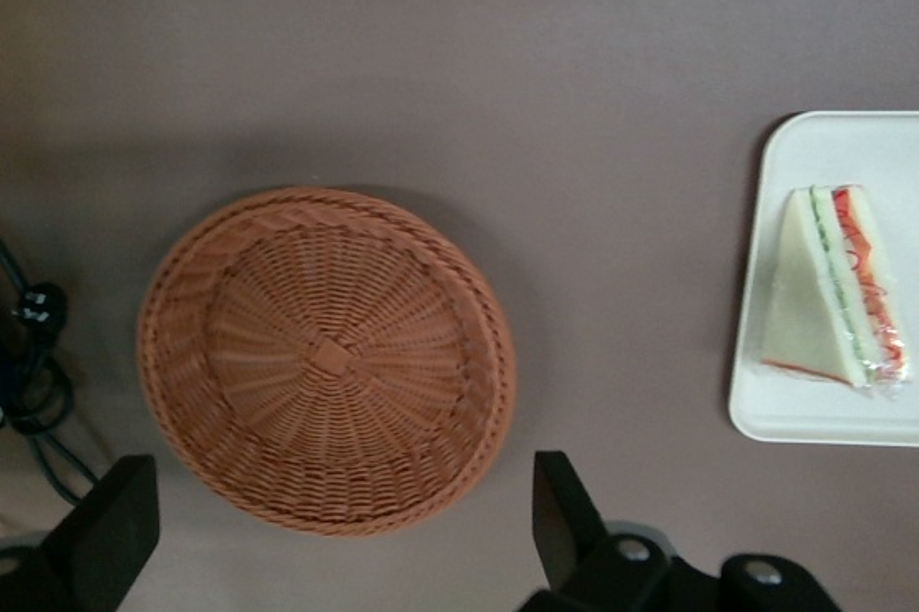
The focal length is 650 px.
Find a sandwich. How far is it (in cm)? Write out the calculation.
Position in the image: (831, 327)
Edges: (836, 186), (836, 378)
Span in pixels = 378 - 186 = 192 px
Real span ≈ 14.0 cm
Depth = focal length * real span / span in pixels = 650 * 14.0 / 192 = 47.4 cm
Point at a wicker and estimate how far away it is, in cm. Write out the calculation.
Position in the image: (327, 352)
Edges: (156, 276), (499, 448)
Span in pixels = sqrt((499 - 156)^2 + (448 - 276)^2) = 384 px
Real span ≈ 29.0 cm
Depth = focal length * real span / span in pixels = 650 * 29.0 / 384 = 49.1 cm
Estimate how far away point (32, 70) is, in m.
0.50
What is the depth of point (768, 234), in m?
0.49
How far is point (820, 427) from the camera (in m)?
0.53
